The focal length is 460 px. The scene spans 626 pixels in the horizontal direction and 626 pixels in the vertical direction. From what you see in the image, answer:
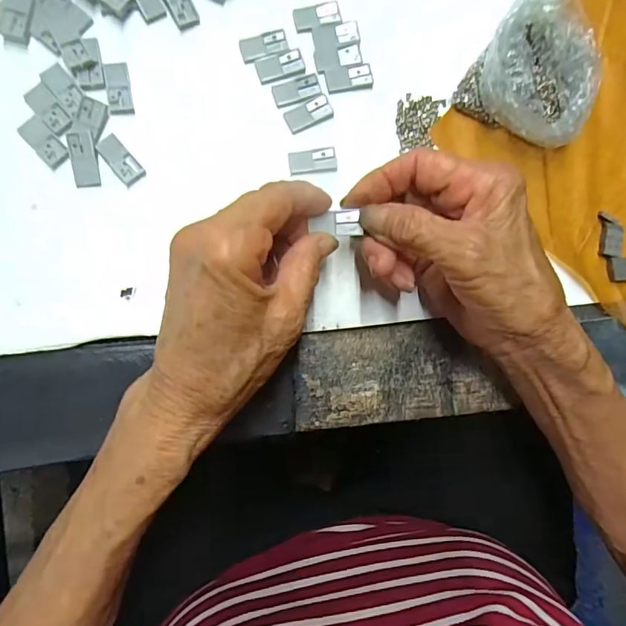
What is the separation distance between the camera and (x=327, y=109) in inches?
10.74

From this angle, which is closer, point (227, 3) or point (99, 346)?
point (99, 346)

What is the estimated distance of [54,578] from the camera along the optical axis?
0.192 meters

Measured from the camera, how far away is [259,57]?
271mm

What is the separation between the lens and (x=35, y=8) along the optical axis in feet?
0.822

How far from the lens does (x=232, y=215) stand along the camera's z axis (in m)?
0.190

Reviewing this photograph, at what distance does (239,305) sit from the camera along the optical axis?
0.588 ft

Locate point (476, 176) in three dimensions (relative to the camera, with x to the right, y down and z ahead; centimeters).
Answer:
(7.4, -6.2, 21.1)

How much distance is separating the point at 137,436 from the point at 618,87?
35.8cm

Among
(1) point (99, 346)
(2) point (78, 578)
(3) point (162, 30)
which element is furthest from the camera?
(3) point (162, 30)

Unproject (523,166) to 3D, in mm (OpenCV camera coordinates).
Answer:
(133, -93, 293)

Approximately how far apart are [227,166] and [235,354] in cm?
13.0

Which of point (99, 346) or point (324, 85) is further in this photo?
point (324, 85)

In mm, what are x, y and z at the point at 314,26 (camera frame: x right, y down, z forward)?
(1, -171, 276)

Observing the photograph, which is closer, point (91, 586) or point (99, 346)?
point (91, 586)

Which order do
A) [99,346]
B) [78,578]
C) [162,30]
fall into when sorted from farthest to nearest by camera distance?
[162,30] → [99,346] → [78,578]

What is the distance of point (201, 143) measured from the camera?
26.4 centimetres

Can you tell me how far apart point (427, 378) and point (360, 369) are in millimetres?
42

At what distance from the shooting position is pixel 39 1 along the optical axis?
0.824ft

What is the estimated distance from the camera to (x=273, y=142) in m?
0.269

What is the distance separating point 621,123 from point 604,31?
0.062 meters

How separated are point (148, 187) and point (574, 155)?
0.265m

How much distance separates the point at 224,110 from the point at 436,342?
0.184 metres
